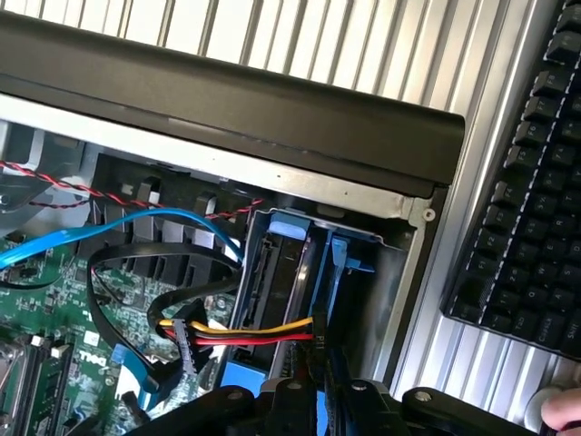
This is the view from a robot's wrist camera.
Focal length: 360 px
[request] Give me the range from the camera to pixel (387, 273). I need it in cm. Digits only.
[reply] 18.5
[request] Please determine how far apart pixel (280, 40) and pixel (65, 285) are. I need it in cm. Digits only.
[reply] 29.2
[request] Range to pixel (280, 40)? I need it in cm. Digits only.
[reply] 31.2
[request] What's the distance to pixel (191, 36) from the camera position? I need it in cm. Digits only.
[reply] 32.1
[request] State how much farther from the camera pixel (65, 285) is than pixel (129, 360). I need it in cm. Digits only.
[reply] 19.0
[request] How much distance separates the camera from pixel (307, 94)? I need it in cm. Digits only.
[reply] 14.4
[request] how far is it pixel (387, 273) to pixel (330, 36)
I need it in cm. Digits only.
[reply] 22.3
[request] i need the depth for pixel (330, 36)
I need it in cm. Digits only.
[reply] 30.6
